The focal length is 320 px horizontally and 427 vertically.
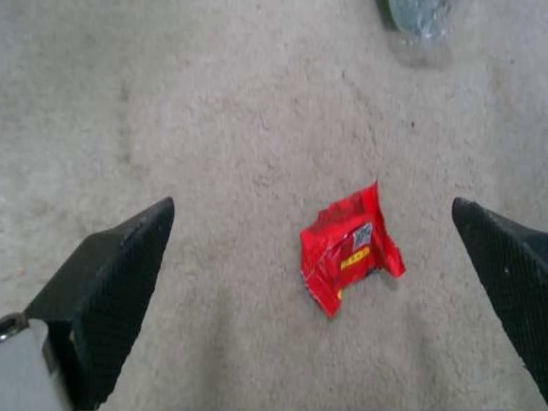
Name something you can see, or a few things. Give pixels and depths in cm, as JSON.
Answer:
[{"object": "red scrap", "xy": [350, 250], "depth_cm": 18.4}]

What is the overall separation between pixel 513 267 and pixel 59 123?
0.756ft

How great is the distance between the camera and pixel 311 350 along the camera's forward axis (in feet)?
0.589

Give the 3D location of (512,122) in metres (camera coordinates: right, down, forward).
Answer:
(0.212, -0.055, 0.274)

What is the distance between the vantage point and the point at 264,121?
224mm

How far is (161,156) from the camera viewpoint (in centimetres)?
20.1

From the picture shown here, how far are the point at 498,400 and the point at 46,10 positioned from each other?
0.350 meters

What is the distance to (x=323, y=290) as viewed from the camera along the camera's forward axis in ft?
0.591

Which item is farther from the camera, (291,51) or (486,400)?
(291,51)

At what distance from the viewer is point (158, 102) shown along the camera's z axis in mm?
213

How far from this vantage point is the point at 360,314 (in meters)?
0.191

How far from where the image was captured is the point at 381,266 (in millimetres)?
194

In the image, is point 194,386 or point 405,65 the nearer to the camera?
point 194,386

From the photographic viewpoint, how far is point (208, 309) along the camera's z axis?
177mm

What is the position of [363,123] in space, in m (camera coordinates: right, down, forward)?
(0.068, -0.047, 0.241)

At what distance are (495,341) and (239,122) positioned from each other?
0.660 feet

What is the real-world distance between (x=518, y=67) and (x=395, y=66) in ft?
0.457

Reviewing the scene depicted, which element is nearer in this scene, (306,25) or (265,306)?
(265,306)
